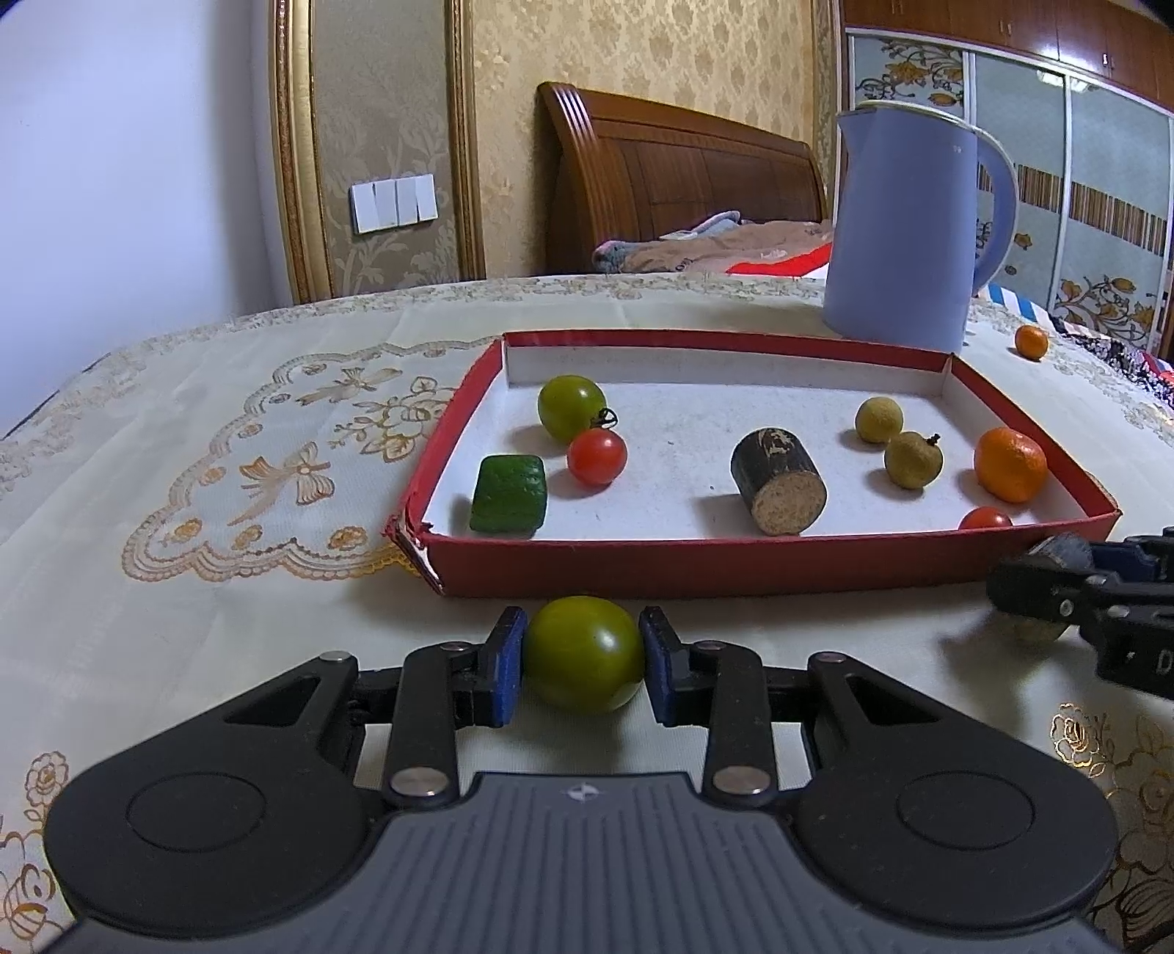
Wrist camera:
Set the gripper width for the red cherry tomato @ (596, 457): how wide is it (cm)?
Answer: about 2.7 cm
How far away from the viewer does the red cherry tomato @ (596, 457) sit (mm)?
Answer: about 238 mm
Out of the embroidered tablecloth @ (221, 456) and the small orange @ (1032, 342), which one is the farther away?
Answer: the small orange
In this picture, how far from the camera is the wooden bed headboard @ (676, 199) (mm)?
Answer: about 1373 mm
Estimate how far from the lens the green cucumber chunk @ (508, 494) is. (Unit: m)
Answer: about 0.210 m
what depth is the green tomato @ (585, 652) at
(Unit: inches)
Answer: about 5.1 in
